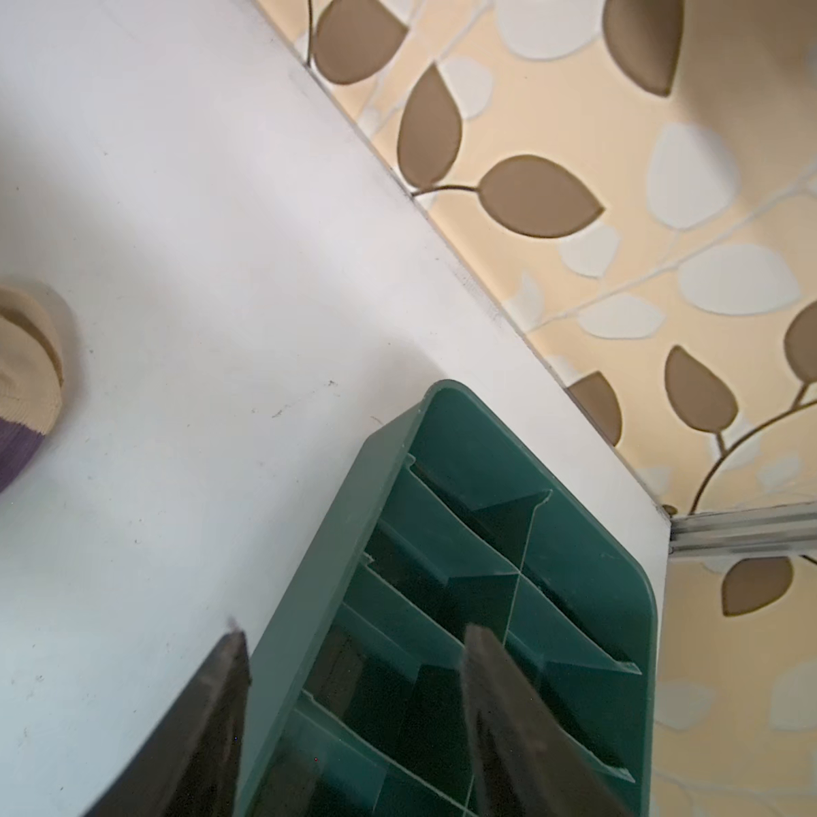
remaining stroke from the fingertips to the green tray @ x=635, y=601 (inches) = 6.7
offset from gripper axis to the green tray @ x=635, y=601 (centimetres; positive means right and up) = +20.5, -18.6
